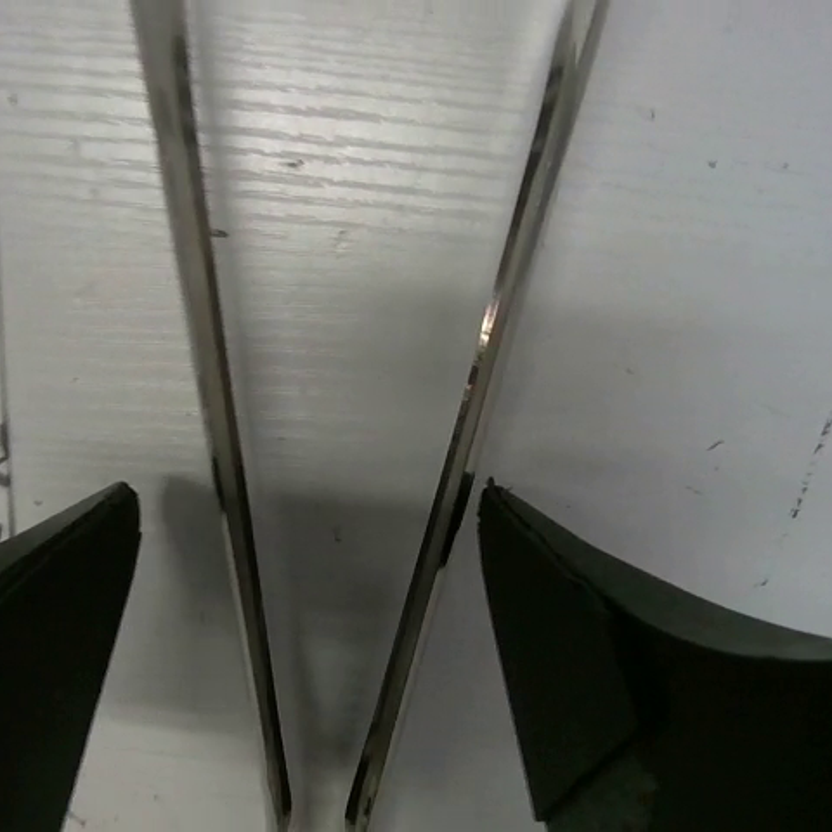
How far forward along the tool axis does the thin metal utensil near (576, 39) sit relative to the gripper's fingertips? Measure in mm. Answer in JSON.
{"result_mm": 62}
How far is the thin metal utensil near (576, 39) laterally from where the fingertips are? Measure in mm. Answer in JSON. Use signs: + is right.
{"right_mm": 53}
